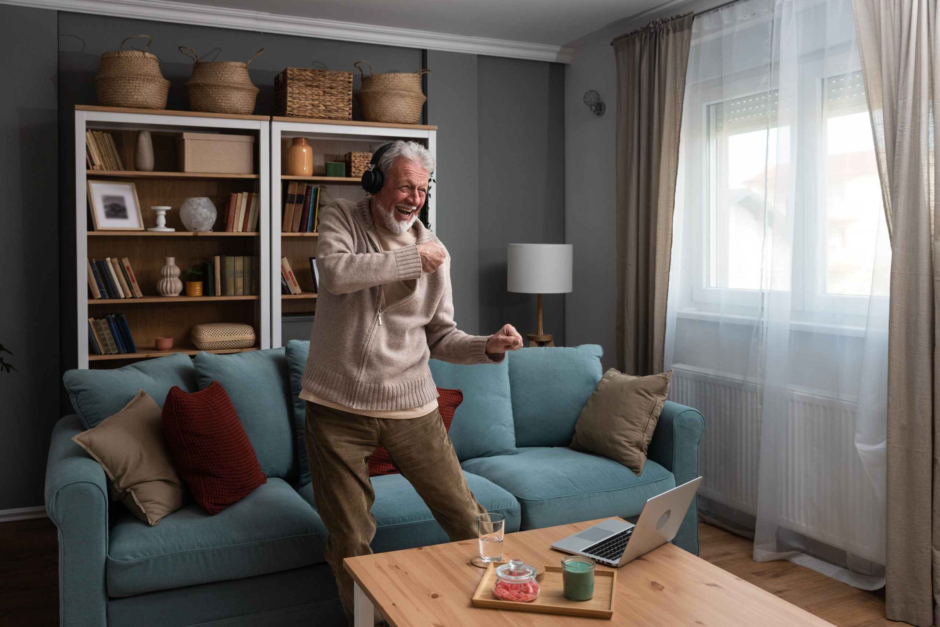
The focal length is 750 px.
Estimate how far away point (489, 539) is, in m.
1.703
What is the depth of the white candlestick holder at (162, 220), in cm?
376.8
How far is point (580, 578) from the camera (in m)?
1.537
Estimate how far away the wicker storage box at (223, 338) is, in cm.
385.7
